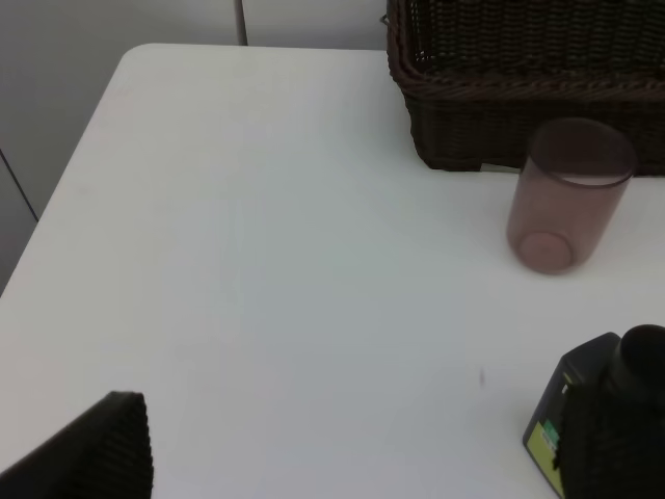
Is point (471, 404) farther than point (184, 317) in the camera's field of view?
No

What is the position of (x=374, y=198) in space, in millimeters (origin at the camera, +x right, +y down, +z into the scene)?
(30, -45, 511)

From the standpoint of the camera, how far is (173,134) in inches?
22.05

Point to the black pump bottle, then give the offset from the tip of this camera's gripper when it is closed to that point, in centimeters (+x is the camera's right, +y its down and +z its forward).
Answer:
[582, 379], offset (10.9, 2.8, 17.0)

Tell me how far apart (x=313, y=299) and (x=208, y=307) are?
0.073 meters

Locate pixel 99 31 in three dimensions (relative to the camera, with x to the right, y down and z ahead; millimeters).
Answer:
(-261, -242, 696)

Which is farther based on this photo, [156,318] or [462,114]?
[462,114]

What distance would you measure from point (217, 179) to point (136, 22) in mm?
270

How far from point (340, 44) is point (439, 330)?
1.233 ft

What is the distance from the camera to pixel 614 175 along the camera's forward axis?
0.394 metres

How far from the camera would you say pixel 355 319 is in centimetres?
43.4

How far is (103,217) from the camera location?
19.49 inches

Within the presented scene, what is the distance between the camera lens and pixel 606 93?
1.450ft

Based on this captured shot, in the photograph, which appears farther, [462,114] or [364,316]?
[462,114]

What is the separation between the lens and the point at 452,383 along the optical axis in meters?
0.402

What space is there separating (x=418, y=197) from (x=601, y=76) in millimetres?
236

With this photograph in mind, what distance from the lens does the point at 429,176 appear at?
528mm

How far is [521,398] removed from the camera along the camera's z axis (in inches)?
15.56
